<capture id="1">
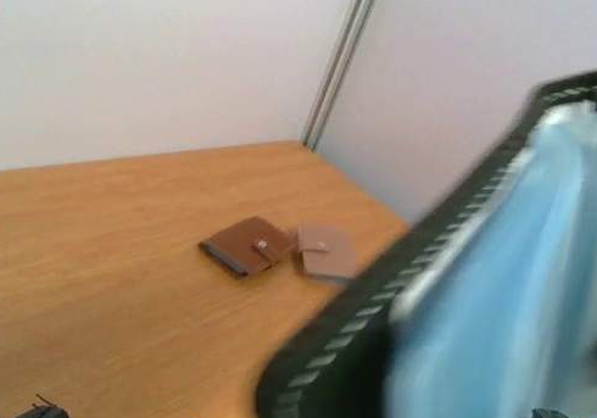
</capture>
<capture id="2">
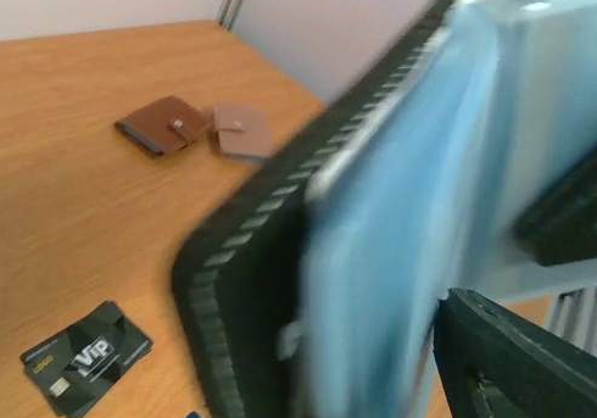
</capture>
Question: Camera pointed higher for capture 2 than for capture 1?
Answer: no

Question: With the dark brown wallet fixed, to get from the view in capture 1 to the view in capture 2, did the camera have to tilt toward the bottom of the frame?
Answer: yes

